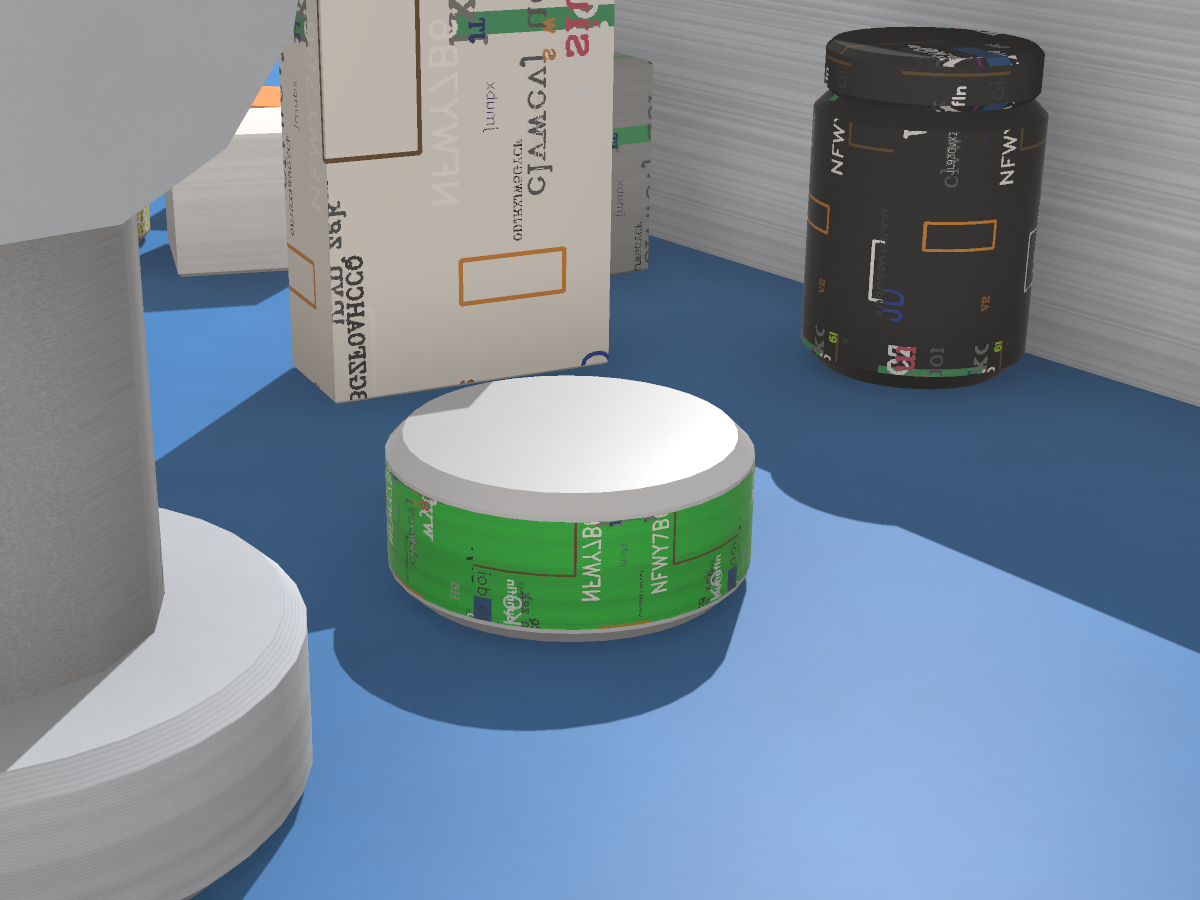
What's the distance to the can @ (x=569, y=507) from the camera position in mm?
397 millimetres
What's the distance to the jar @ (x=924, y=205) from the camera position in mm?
545 millimetres
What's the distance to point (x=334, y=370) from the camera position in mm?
547 millimetres
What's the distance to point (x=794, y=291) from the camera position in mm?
668 millimetres
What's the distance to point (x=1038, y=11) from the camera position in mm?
574 millimetres
